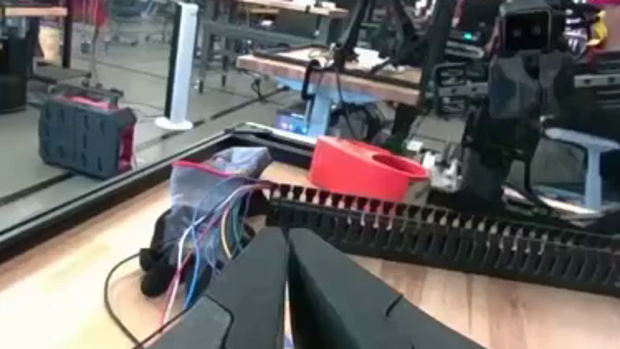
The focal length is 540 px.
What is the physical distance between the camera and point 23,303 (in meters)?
0.367

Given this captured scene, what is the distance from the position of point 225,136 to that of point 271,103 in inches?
123.09

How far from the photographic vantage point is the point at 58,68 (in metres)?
3.797

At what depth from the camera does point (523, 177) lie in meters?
0.746

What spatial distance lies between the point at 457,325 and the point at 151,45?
4.560 meters

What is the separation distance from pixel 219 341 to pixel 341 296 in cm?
2.1

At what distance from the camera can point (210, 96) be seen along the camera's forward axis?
3.799 meters

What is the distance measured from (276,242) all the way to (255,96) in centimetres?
397.5

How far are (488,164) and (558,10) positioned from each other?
22.2 centimetres

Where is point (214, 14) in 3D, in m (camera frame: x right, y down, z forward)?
(-0.656, -1.089, 3.552)

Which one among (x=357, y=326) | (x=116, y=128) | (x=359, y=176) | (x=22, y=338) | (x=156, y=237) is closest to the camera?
(x=357, y=326)

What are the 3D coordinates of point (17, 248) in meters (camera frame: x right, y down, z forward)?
(-0.245, 0.063, 0.421)

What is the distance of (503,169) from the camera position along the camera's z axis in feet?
2.343

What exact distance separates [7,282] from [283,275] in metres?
0.388

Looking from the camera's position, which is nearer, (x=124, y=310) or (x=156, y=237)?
(x=124, y=310)

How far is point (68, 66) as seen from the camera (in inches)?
151.52

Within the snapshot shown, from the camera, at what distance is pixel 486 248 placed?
1.853ft

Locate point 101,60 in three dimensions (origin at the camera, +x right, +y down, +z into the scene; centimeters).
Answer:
(-173.1, -94.8, 423.8)

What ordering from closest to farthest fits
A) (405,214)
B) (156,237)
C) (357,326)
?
(357,326) → (156,237) → (405,214)

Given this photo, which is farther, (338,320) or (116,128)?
(116,128)

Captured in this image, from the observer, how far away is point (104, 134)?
276.1 cm

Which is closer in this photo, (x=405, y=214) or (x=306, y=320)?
(x=306, y=320)

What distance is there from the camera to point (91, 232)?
1.584 feet
